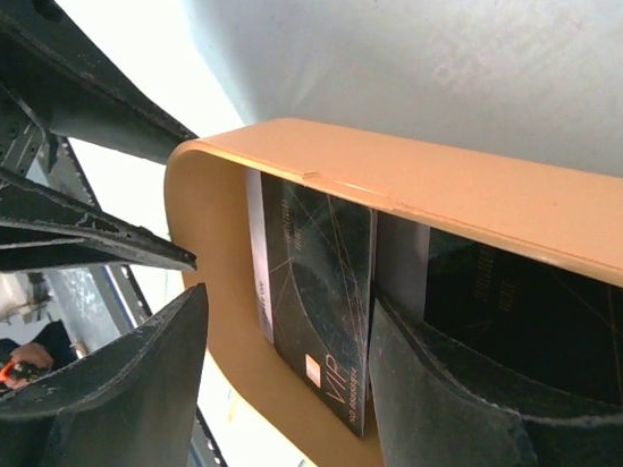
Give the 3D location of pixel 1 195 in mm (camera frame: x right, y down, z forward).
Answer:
(-87, -11, 132)

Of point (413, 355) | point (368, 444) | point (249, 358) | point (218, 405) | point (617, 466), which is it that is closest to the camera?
point (617, 466)

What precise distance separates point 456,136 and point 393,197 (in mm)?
42

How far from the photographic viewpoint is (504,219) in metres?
0.08

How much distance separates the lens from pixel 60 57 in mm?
146

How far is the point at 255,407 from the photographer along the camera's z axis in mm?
186

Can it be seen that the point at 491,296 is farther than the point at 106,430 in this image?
Yes

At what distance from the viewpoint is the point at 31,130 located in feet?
0.61

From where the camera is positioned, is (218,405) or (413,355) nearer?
(413,355)

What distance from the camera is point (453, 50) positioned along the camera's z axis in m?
0.12

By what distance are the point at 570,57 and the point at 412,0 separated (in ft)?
0.13

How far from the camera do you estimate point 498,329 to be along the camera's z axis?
11.5cm

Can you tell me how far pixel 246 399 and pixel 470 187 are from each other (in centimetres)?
13.0

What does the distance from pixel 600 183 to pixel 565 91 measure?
0.02 metres

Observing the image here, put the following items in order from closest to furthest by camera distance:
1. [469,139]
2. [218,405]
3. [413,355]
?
[413,355] → [469,139] → [218,405]

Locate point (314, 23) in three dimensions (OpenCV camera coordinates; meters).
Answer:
(0.001, -0.063, 0.148)

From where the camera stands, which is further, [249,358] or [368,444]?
[249,358]

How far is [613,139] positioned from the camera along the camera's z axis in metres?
0.10

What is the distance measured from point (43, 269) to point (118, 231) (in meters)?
0.05

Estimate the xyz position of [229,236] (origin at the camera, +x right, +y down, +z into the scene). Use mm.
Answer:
(-32, 1, 188)

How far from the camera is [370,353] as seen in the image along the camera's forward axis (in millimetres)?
143

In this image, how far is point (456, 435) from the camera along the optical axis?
2.83 inches

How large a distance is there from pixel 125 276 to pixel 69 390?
37.2 cm
